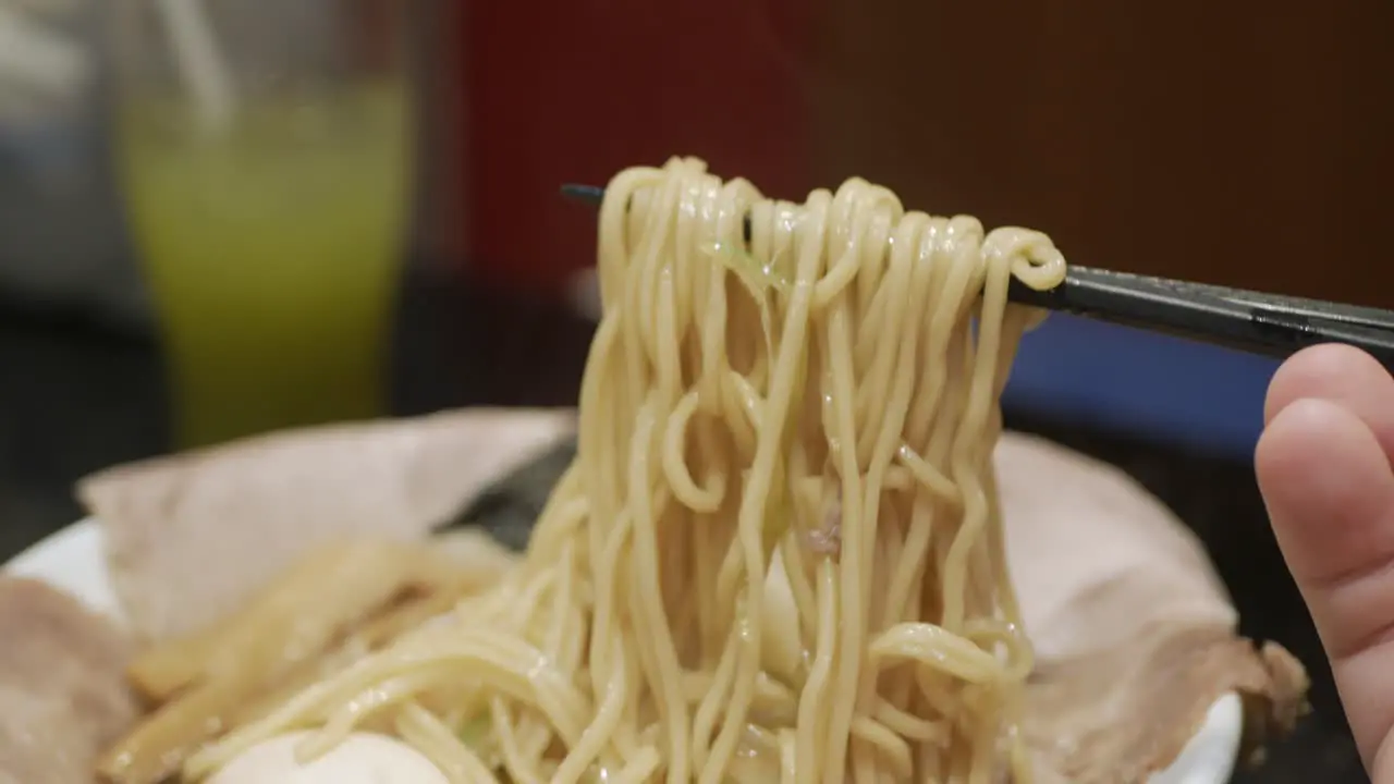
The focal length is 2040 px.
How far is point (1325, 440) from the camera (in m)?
0.256
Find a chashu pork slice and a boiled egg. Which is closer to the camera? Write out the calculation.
Chashu pork slice: at (292, 501), depth ≈ 37.6 cm
Boiled egg: at (333, 763), depth ≈ 30.2 cm
Comparison: 30.2 < 37.6
Closer: boiled egg
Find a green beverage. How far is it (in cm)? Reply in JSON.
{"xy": [272, 254], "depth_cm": 48.0}
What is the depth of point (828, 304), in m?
0.297
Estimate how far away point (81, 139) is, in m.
0.529
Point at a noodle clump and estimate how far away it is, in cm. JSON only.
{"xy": [743, 522], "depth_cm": 30.1}
